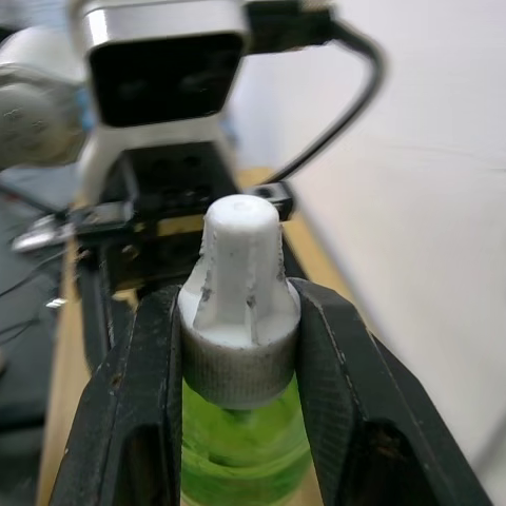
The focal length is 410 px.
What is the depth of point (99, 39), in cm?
10.6
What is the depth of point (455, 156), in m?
0.33
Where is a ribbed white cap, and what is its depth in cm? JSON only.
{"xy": [238, 300], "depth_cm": 8.0}
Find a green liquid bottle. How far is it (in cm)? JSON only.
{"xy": [244, 458], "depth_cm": 10.1}
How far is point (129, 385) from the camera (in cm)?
6.4
